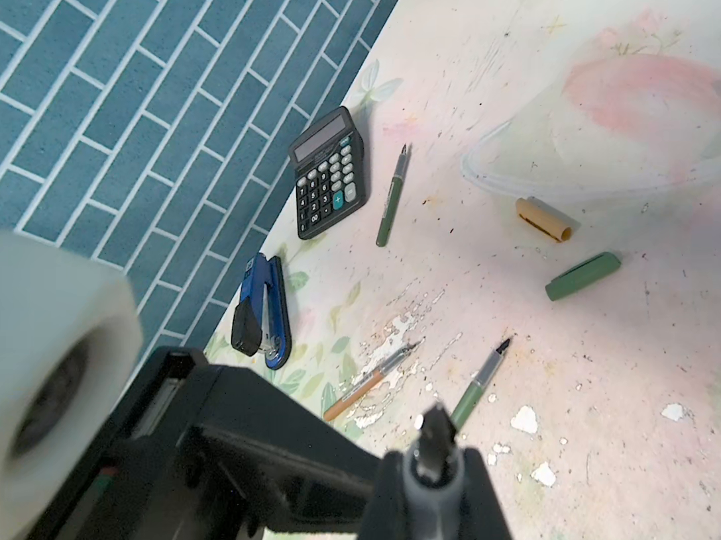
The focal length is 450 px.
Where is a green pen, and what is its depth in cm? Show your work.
Location: (400, 170)
Endpoints: (380, 246), (407, 144)
Size in the image = √((407 - 380)² + (246 - 144)²) = 106 px
True size ≈ 12.5 cm
Depth = focal length · true size / size in the image = 450 · 12.5 / 106 = 53.1 cm
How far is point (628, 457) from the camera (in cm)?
28.5
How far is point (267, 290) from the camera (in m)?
0.579
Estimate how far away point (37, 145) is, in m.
0.524
